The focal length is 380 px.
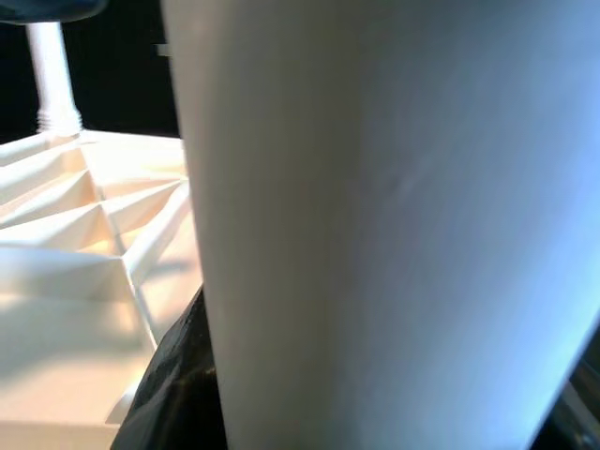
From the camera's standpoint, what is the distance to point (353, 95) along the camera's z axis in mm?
47

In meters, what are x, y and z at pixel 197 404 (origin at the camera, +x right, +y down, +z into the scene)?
(-0.017, 0.030, 0.062)

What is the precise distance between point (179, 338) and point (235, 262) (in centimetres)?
2.1

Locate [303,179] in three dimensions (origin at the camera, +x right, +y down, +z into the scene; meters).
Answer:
(0.000, -0.006, 0.051)

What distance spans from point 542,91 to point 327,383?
0.05 meters

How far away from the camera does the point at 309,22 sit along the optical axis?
0.149ft

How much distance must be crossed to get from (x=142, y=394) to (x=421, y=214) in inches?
2.10

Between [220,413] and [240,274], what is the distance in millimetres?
26

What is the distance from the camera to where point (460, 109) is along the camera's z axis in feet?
0.15

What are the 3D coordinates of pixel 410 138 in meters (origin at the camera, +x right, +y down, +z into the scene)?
(0.014, -0.010, 0.048)

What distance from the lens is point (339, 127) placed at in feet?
0.16

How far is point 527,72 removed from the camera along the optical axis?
0.147ft

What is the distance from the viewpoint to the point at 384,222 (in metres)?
0.05

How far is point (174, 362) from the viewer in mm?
65

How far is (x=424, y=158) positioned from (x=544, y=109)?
15mm

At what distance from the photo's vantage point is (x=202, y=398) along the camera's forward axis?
0.205 feet

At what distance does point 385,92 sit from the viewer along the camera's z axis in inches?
1.83

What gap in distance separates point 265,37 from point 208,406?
5.8 cm
